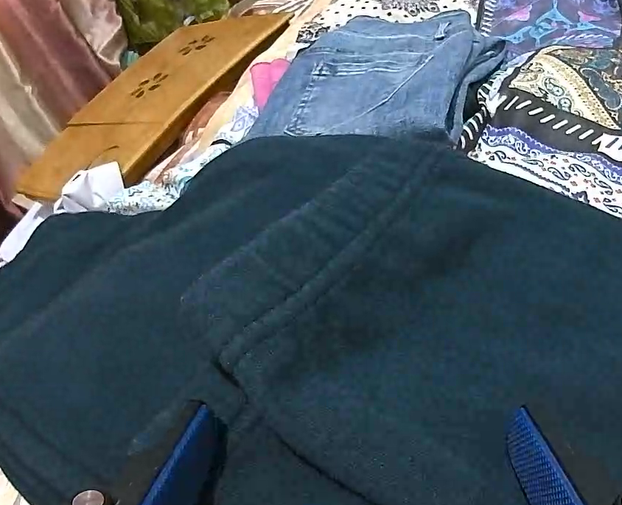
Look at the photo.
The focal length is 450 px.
What distance separates the spot at pixel 354,231 from the camera (cm)? Number only.
=> 16.1
From where this photo was taken, how far away is the spot at pixel 466,91 (cm)? Number only.
=> 29.3
I'd like the distance from the camera to the spot at pixel 6,196. (in cm) Number only.
=> 132.4
depth check: the spot at pixel 620,55 beyond the spot at pixel 351,201? (Y/N)
=> Y
Need depth of the spot at pixel 530,63 from the camera. (in cm) Number only.
=> 31.7
